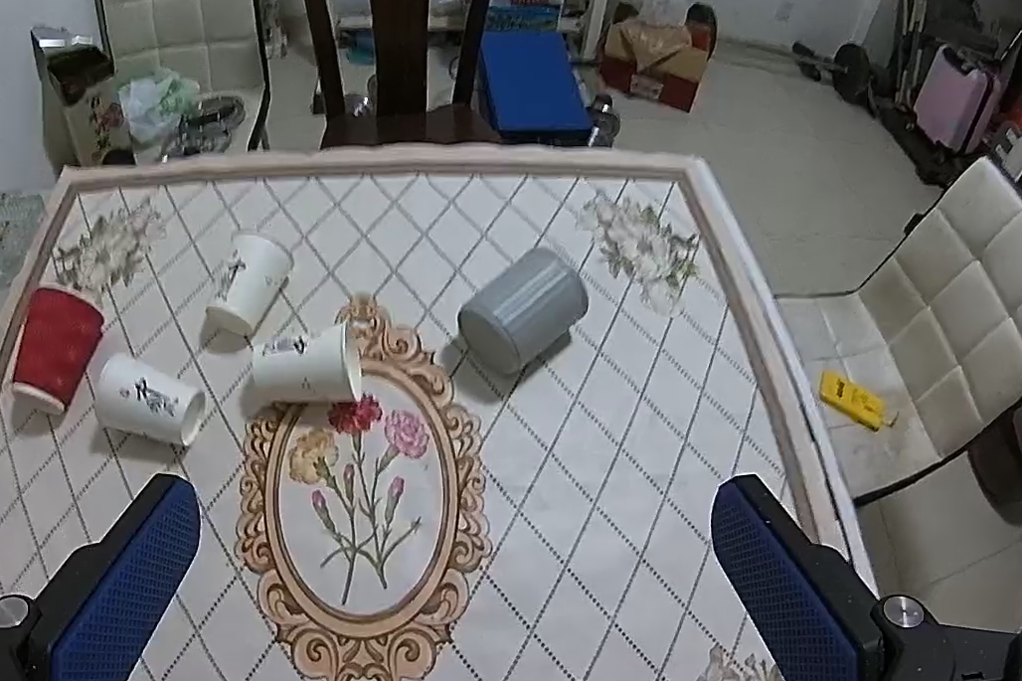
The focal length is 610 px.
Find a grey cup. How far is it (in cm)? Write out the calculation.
Location: (529, 307)
Edges: (473, 353), (574, 268)
Size in pixels = √((574 − 473)² + (353 − 268)²) = 132 px
Actual size ≈ 12.1 cm
Depth = focal length × actual size ÷ size in pixels = 610 × 12.1 ÷ 132 = 55.9 cm
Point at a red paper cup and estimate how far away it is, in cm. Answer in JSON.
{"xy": [60, 339], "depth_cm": 50.8}
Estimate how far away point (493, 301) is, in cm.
54.0
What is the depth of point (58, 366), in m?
0.500
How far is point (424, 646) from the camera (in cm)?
42.3
